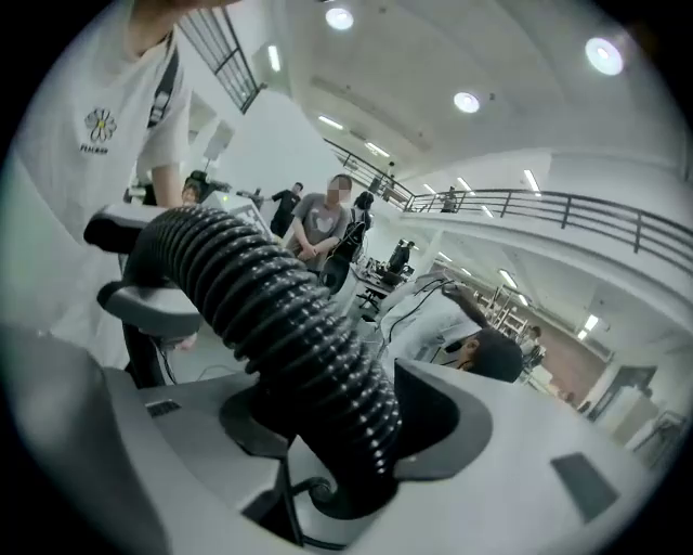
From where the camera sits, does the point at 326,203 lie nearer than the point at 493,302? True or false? True
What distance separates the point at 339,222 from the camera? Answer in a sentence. The camera is 1.42 m from the point at 339,222.
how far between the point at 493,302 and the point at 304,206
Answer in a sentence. I get 3.16 m.
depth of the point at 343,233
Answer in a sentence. The depth is 1.47 m.
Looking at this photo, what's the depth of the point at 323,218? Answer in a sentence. It's roughly 1.34 m from the lens.
